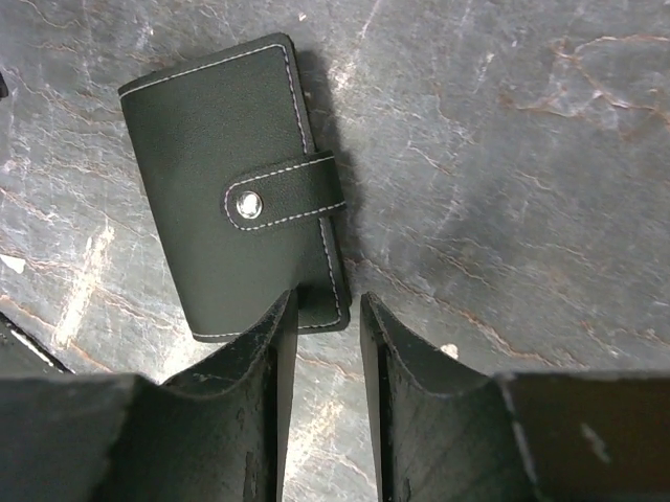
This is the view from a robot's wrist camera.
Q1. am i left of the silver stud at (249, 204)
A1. no

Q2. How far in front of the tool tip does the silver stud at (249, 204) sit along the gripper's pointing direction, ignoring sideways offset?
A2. about 0.023 m

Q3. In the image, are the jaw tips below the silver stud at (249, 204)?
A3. yes

